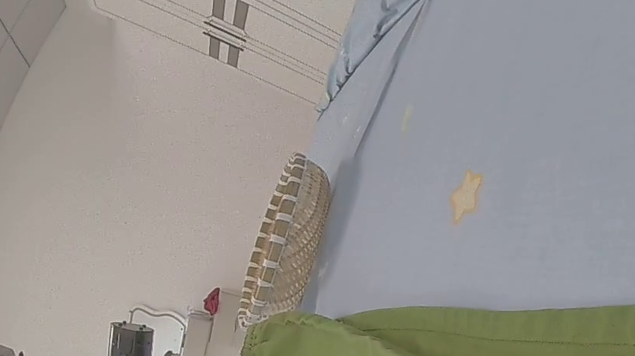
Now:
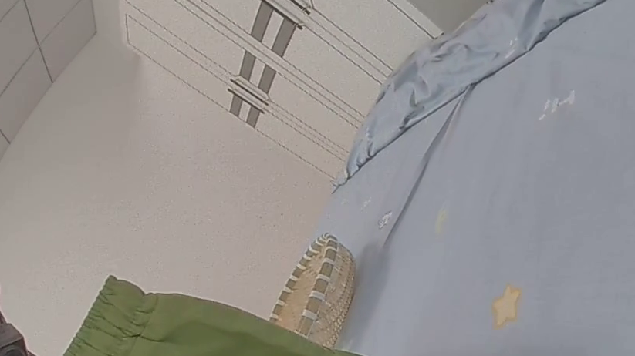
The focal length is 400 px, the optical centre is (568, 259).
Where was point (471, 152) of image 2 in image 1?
[438, 40]
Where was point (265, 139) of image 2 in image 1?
[246, 76]
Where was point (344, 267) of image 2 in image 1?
[314, 185]
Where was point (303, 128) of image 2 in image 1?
[286, 59]
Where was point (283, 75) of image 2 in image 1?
[256, 8]
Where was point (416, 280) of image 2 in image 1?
[381, 185]
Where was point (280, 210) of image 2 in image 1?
[274, 148]
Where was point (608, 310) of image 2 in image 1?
[582, 181]
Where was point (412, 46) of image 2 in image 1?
out of view
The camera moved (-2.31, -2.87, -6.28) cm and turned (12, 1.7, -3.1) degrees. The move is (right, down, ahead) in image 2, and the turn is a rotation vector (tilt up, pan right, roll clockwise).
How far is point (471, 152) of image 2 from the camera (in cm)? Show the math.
Same point in image 1: (438, 40)
Lens distortion: too large to triangulate
Depth by eye ≈ 53.3 cm
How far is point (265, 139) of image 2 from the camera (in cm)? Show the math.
Same point in image 1: (246, 76)
Lens distortion: too large to triangulate
Depth by eye ≈ 203.4 cm
